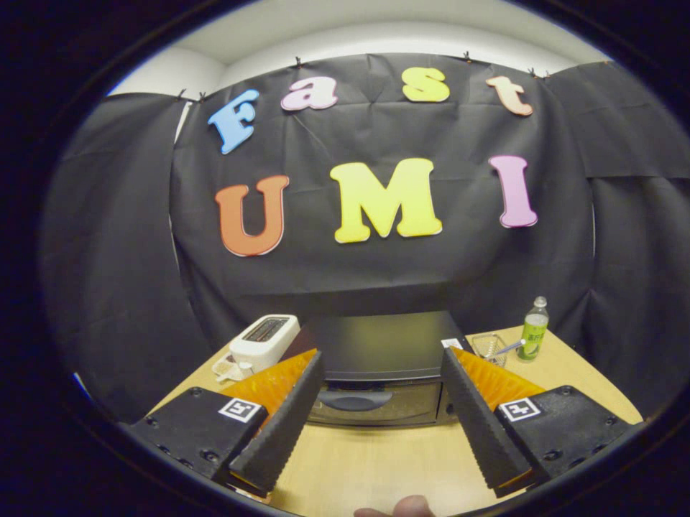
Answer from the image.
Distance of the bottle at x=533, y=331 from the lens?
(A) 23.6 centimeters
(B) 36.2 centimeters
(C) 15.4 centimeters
B
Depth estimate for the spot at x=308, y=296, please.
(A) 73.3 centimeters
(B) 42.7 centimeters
A
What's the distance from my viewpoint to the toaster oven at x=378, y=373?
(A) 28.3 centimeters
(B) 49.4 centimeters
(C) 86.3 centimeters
A
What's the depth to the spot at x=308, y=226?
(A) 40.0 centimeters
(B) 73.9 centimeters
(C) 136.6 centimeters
B
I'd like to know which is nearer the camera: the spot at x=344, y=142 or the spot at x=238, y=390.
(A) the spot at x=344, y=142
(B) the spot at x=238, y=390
B
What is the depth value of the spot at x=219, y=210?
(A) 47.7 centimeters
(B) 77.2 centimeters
B
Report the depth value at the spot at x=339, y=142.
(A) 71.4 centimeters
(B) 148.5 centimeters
A
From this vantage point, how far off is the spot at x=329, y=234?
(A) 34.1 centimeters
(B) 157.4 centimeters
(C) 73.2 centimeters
C
